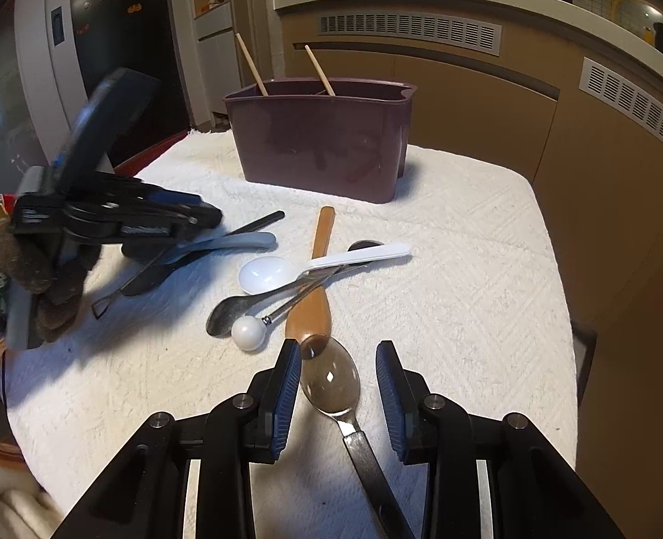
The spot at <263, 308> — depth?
7.7 in
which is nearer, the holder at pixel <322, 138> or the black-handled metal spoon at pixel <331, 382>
the black-handled metal spoon
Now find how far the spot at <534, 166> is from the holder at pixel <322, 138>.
22.5 in
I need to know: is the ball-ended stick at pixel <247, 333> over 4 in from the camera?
yes
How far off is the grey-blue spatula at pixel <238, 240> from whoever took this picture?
9.2 in
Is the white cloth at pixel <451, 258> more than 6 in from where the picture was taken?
yes
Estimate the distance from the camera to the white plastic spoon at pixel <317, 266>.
8.1 in
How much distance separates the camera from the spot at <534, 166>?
20.2 in
